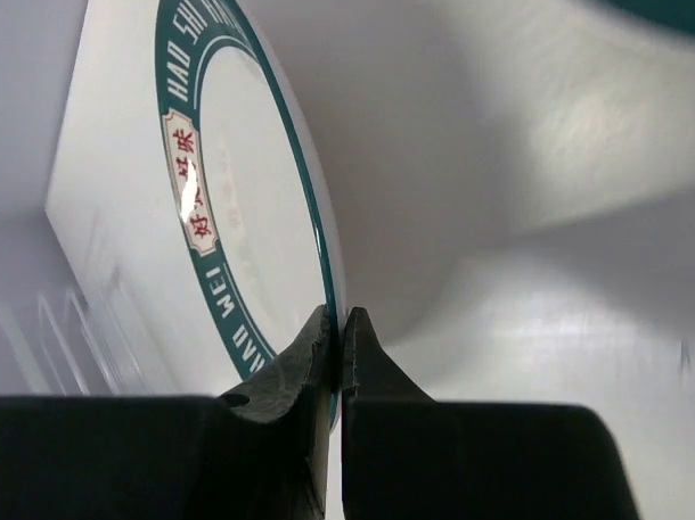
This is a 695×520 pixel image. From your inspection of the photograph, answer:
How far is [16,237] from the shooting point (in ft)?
2.433

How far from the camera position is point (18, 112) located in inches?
17.27

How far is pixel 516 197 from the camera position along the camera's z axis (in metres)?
0.133

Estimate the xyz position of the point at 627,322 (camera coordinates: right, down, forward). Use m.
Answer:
(0.078, 0.018, 0.122)

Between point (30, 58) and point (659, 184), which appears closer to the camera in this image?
point (659, 184)

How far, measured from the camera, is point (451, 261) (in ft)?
0.525

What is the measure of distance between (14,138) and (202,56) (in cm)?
41.5

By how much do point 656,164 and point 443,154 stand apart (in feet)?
0.201

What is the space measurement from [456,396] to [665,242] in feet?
0.335

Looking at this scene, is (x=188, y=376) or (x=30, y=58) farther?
(x=188, y=376)

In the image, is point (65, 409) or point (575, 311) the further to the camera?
point (575, 311)

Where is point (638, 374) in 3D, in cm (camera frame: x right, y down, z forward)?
(8.3, 3.3, 12.5)

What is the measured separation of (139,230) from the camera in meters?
0.405

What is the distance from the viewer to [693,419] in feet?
0.389

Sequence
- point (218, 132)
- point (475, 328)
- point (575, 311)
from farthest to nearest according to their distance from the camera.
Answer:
point (218, 132) > point (475, 328) > point (575, 311)

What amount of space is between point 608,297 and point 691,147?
0.145ft

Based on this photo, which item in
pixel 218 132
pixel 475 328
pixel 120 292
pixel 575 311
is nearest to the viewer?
pixel 575 311

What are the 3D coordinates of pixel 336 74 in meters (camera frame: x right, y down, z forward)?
(-0.004, -0.069, 0.165)

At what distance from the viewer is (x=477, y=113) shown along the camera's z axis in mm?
133

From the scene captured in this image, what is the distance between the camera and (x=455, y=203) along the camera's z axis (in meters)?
0.150

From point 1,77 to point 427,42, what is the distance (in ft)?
1.337

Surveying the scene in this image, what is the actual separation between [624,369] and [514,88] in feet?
0.285

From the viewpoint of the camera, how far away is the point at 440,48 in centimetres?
13.4
